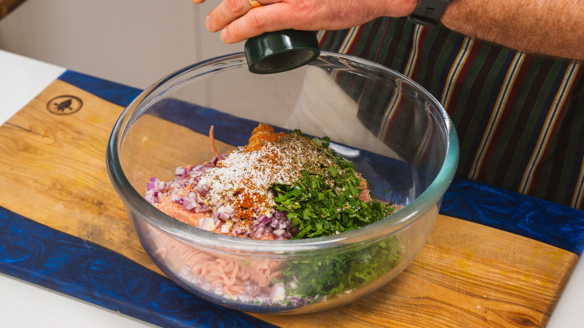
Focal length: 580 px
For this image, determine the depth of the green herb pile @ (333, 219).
Around 47.3cm.
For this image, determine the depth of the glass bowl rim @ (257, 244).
Around 39.9cm.
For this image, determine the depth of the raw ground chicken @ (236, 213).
Around 48.0cm.
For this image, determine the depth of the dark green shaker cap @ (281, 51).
Around 44.4cm.
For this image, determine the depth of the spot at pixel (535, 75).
Around 62.2cm.
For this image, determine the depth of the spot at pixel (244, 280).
Around 44.0cm.
